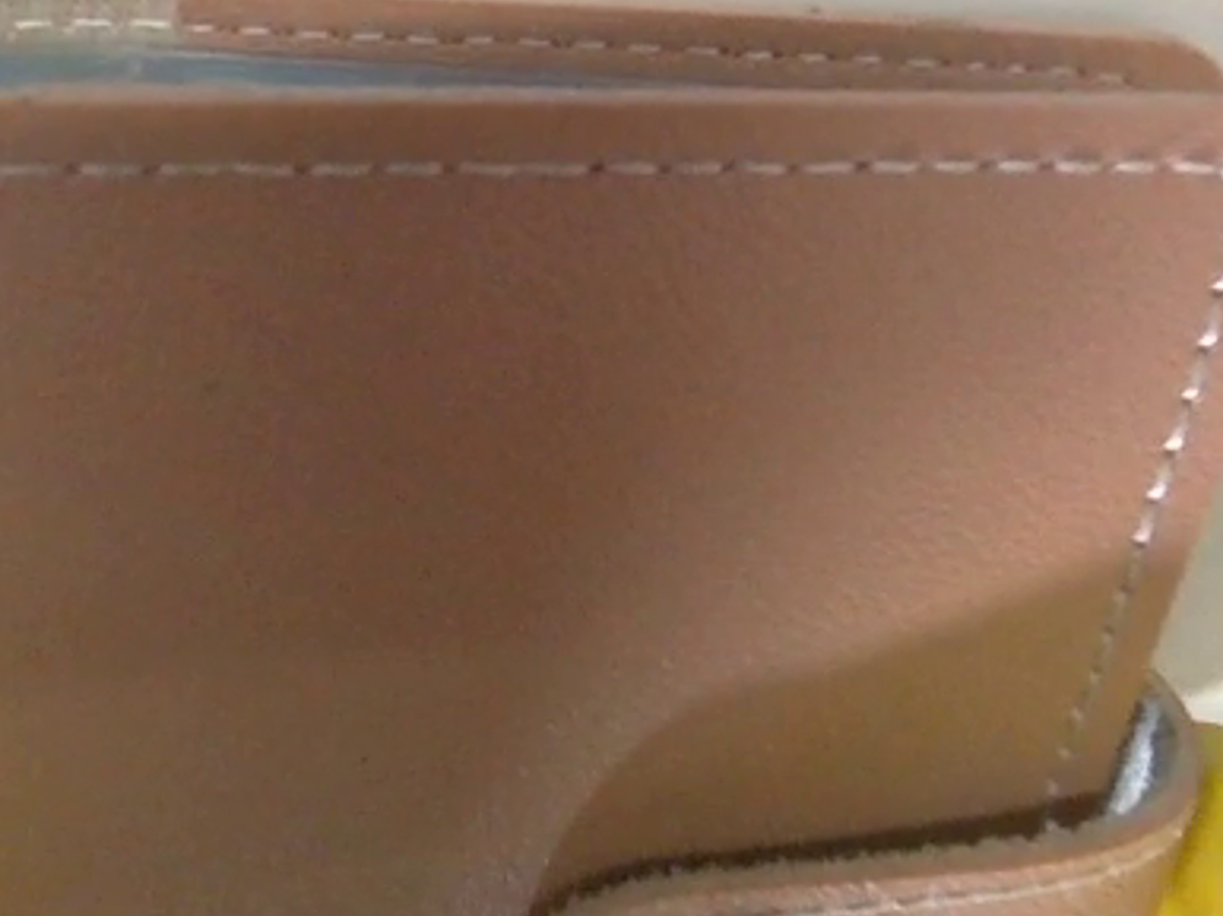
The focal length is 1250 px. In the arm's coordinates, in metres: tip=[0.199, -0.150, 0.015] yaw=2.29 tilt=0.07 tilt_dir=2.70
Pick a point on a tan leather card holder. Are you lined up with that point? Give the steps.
Tan leather card holder: at (508, 524)
Going straight down, the gripper lands at: (554, 788)
Offset right in the image ≈ -0.003 m
Offset up in the image ≈ 0.037 m
Image right, in the arm's axes = (cos(yaw), sin(yaw)) = (cos(2.29), sin(2.29)) = (-0.659, 0.752)
Image up, in the arm's axes = (-sin(yaw), cos(yaw)) = (-0.752, -0.659)
Move = offset right * image right + offset up * image up = -0.003 * (-0.659, 0.752) + 0.037 * (-0.752, -0.659) = (-0.026, -0.027) m
Goal = tip + move = (0.199, -0.150) + (-0.026, -0.027) = (0.173, -0.177) m
Length of the move = sqrt((-0.026)^2 + (-0.027)^2) = 0.037 m
Lined up (within 0.02 m)? 0.037 >= 0.02, so no
